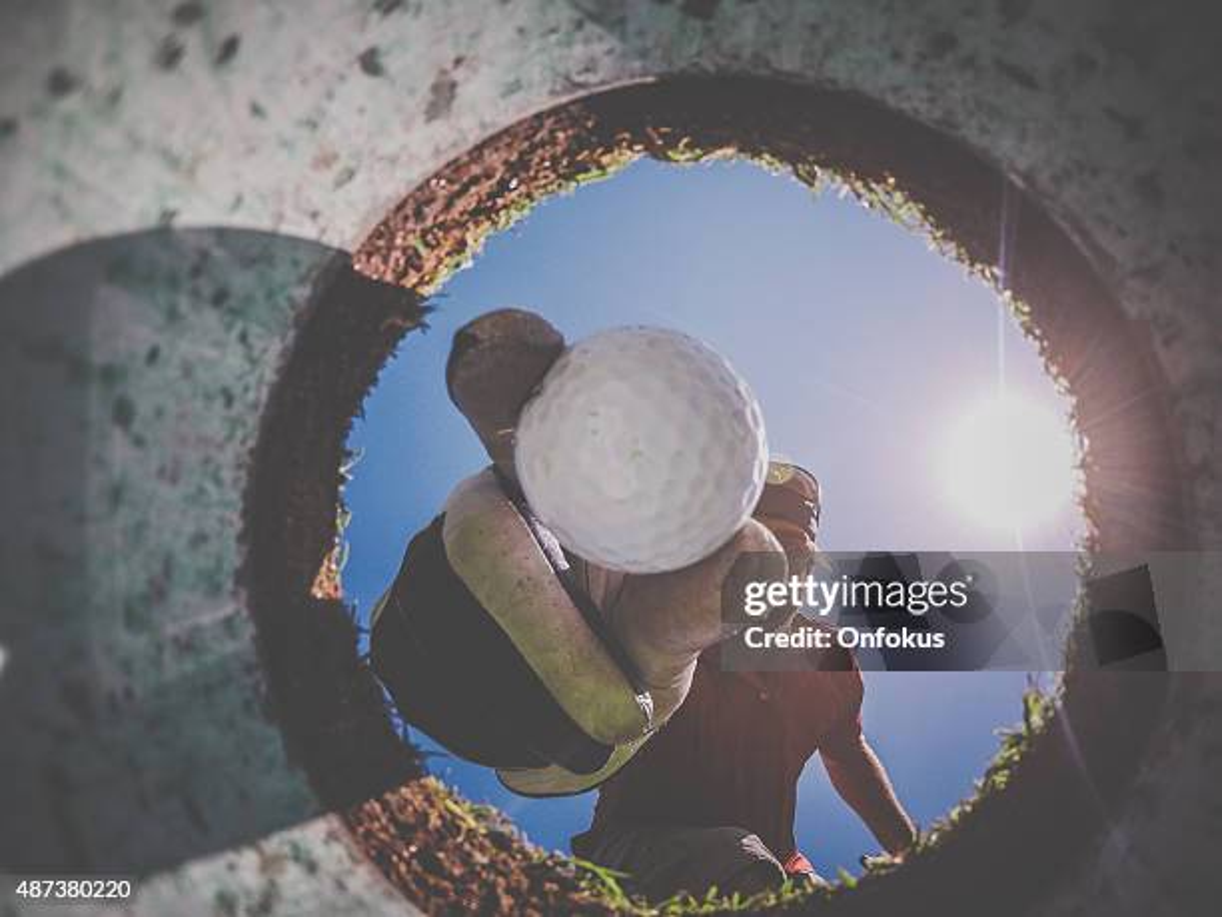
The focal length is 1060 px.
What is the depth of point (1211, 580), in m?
0.21
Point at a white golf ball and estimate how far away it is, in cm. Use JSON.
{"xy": [641, 450], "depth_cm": 17.6}
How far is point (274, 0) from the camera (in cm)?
17.8
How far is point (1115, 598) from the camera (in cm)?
21.7
